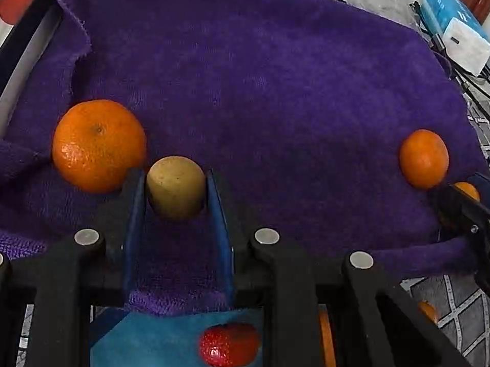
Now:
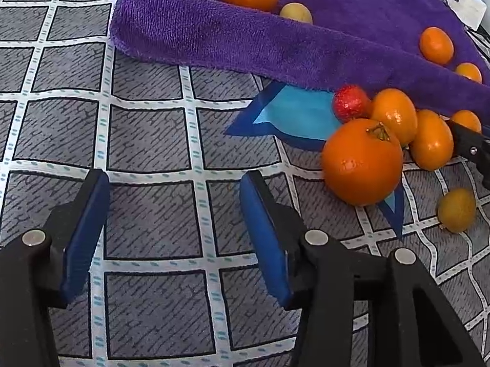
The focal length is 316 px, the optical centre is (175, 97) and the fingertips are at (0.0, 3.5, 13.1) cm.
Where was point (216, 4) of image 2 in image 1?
out of view
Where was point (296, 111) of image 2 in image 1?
[140, 349]
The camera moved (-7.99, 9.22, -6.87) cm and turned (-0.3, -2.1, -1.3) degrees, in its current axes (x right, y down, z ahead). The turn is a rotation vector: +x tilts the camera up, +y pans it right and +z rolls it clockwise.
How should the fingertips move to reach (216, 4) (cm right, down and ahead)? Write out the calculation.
Same point in image 1: out of view, so can't triangulate
Estimated depth ≈ 15.3 cm
Right of the camera = (x - centre x) · depth / focal length = (216 - 175) · 15.3 / 316 = 2.0 cm
Down from the camera = (y - centre y) · depth / focal length = (4 - 97) · 15.3 / 316 = -4.5 cm
From the fingertips = (right, down, depth) - fingertips = (2.0, -4.5, 15.3) - (0.0, 3.5, 13.1) = (2.0, -8.0, 2.2) cm
Between the fingers? no
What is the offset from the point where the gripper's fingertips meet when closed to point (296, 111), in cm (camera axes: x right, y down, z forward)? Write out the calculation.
Same point in image 1: (140, 349)
Lens distortion: too large to triangulate
Estimated depth ≈ 16.4 cm
Right of the camera ≈ 6.6 cm
Down from the camera ≈ 0.8 cm
From the fingertips = (right, down, depth) - fingertips = (6.6, 0.8, 16.4) - (0.0, 3.5, 13.1) = (6.6, -2.7, 3.3) cm
Between the fingers? no
